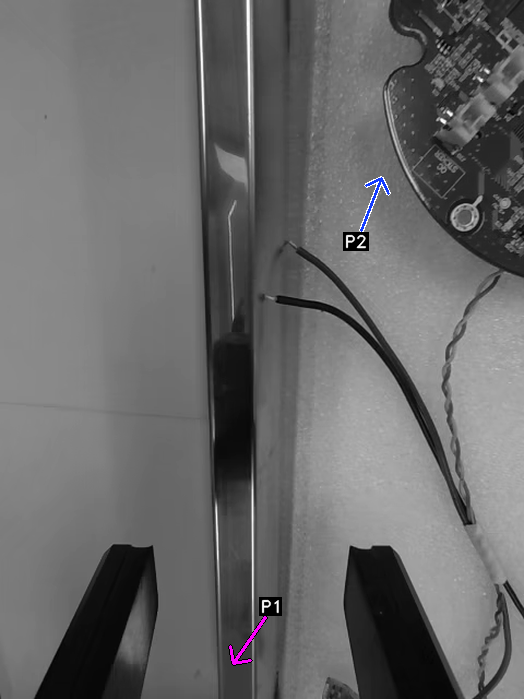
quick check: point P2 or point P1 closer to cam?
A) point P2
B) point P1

A

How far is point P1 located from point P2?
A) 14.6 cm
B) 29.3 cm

A

